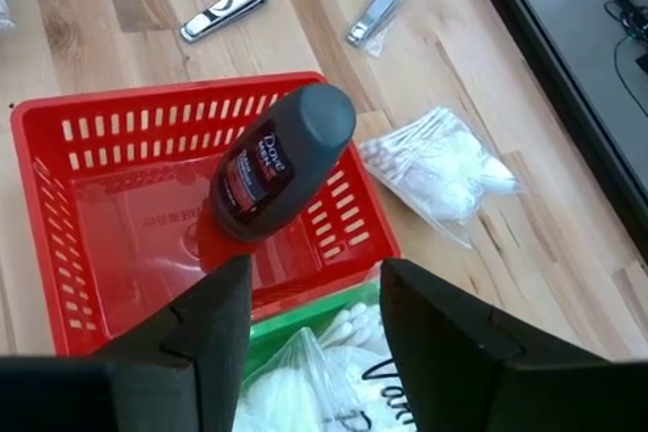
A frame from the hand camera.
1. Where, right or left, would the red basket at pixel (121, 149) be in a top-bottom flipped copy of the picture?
left
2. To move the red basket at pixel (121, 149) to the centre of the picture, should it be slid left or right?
right
